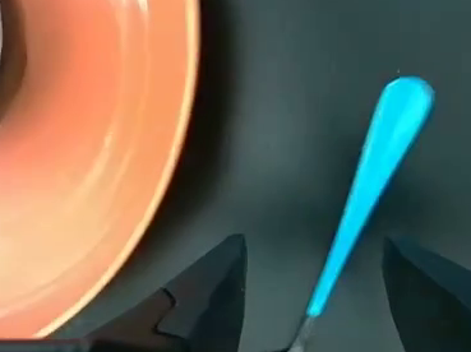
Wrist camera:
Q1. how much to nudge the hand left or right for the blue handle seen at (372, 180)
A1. 0.027 m to the right

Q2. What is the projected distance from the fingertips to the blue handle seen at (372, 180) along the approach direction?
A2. 0.061 m

